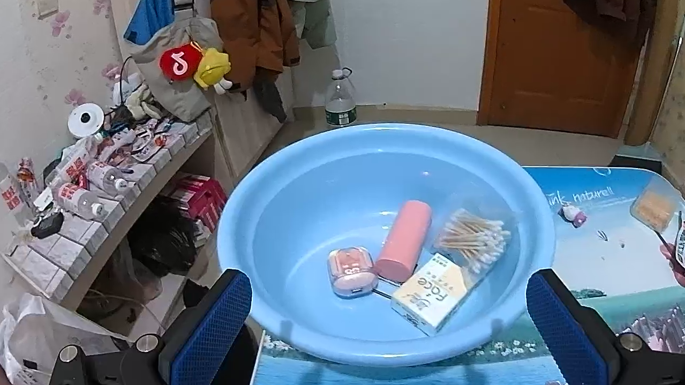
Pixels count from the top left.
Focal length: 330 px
To grasp the pink cylindrical tube, the gripper must open about 1.3 inches.
Of the two, the pink cylindrical tube and the light blue basin, the farther is the light blue basin.
The pink cylindrical tube near (399,254) lies at a distance from the light blue basin near (334,188) of about 4.1 inches.
